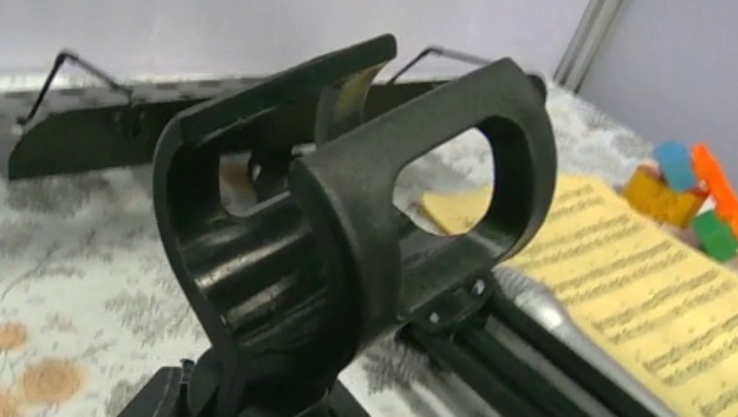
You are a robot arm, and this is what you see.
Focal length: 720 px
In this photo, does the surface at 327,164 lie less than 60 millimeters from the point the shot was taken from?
no
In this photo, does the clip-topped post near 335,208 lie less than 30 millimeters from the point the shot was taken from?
no
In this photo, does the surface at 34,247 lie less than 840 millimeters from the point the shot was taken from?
yes
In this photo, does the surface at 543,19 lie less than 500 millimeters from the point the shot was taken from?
no
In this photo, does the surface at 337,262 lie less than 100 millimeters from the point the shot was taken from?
yes
